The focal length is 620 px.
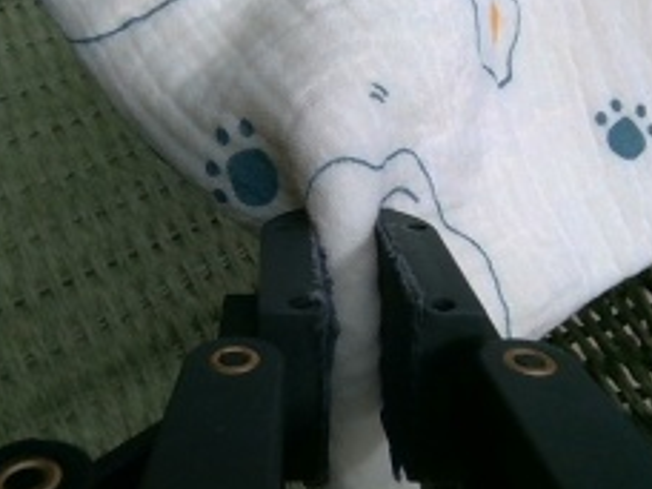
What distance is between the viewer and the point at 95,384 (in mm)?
252

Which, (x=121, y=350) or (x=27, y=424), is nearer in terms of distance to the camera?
(x=27, y=424)

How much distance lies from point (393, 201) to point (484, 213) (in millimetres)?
30

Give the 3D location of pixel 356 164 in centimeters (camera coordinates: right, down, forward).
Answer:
(0.4, -1.2, 9.5)

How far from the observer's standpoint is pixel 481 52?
0.124m

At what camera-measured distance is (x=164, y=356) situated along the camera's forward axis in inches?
10.46

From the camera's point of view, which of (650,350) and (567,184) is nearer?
(567,184)

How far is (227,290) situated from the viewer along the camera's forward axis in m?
0.285

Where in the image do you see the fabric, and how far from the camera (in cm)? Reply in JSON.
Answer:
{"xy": [427, 64], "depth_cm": 10.8}

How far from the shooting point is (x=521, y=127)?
13.3cm

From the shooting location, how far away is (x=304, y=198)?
0.100 m

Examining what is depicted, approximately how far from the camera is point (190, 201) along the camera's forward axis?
298 mm

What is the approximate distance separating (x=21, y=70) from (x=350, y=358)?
277 mm

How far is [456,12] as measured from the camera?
118mm

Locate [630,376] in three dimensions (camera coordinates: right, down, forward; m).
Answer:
(0.113, 0.049, 0.240)

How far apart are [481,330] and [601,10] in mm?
114

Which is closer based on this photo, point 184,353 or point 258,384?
point 258,384

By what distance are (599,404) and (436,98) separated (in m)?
0.061
